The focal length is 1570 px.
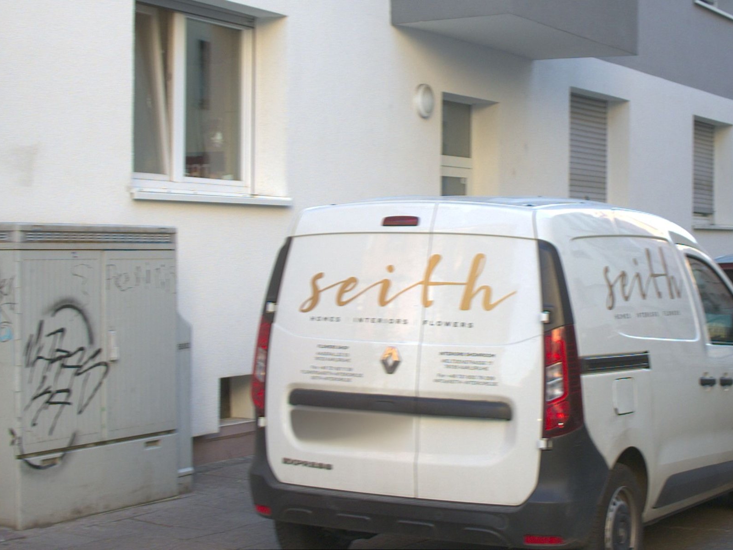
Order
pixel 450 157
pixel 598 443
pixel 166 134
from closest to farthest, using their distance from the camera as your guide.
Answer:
pixel 598 443 → pixel 166 134 → pixel 450 157

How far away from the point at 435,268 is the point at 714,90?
13562mm

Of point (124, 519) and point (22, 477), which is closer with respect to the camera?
point (22, 477)

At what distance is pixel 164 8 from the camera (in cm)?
1016

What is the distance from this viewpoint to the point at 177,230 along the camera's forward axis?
9.91 meters

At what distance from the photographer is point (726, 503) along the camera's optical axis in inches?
330

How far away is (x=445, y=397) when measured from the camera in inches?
261

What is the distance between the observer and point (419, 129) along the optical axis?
12.7 metres

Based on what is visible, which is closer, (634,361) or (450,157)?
(634,361)

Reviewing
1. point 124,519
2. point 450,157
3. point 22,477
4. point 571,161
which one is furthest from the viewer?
point 571,161

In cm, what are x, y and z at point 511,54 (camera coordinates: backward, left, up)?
(-1418, -130, 198)

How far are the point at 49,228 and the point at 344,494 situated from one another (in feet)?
9.29

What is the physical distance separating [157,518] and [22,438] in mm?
1026

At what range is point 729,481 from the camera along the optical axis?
8172 millimetres

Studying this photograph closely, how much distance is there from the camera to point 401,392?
267 inches

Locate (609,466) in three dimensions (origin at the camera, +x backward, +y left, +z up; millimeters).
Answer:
(-6598, -1019, -798)

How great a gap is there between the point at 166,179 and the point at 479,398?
14.1 feet

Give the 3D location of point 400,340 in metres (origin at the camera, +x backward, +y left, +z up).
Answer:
(-6.77, -0.15, -0.28)

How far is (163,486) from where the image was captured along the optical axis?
9045 mm

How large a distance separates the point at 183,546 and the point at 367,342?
191 centimetres

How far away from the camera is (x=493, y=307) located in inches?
262

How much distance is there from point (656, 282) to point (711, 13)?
41.6 ft

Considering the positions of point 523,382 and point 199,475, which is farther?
point 199,475
